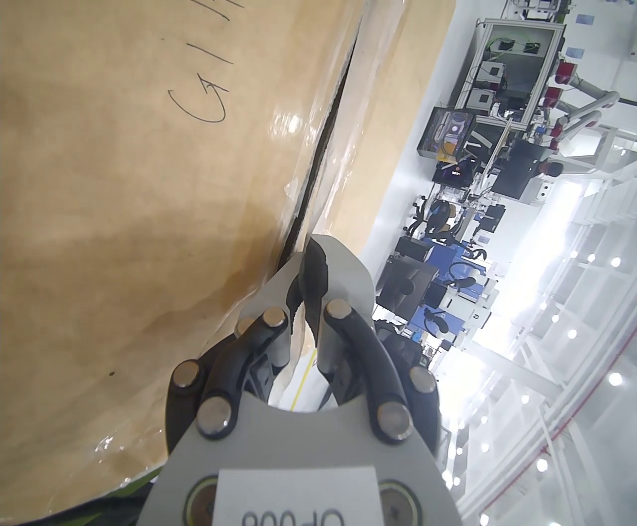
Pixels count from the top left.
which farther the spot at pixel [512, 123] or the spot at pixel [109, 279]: the spot at pixel [512, 123]
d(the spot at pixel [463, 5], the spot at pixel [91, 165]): 326 centimeters
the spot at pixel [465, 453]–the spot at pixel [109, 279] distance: 781 centimeters
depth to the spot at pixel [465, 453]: 513 centimeters
